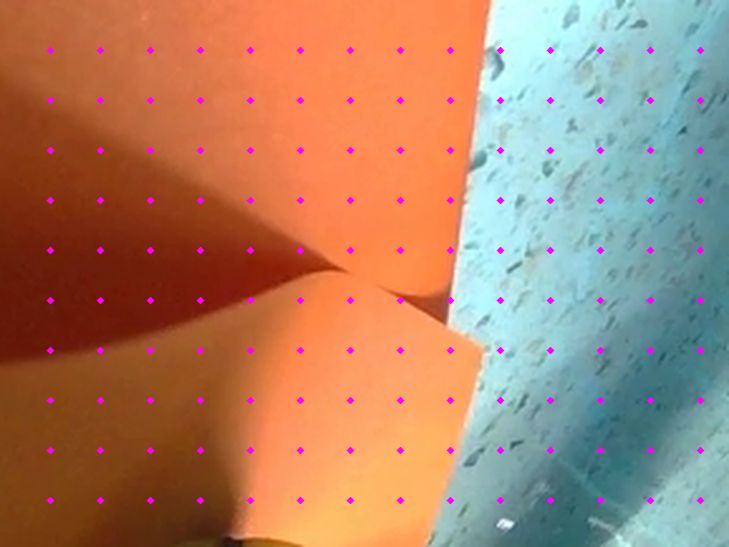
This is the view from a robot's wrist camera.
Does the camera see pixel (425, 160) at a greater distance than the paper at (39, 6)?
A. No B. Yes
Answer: B
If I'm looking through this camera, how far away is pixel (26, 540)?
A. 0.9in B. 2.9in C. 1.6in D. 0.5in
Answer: B
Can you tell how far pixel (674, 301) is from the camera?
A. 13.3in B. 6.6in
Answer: B
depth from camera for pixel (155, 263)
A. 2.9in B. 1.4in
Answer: A
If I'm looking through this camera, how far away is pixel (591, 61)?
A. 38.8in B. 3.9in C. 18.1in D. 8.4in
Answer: B
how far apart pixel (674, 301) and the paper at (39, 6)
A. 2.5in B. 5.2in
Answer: B
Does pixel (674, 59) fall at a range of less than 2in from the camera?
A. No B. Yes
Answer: A
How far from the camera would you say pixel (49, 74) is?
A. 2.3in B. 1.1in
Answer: A
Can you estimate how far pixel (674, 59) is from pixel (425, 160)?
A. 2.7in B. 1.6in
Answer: B
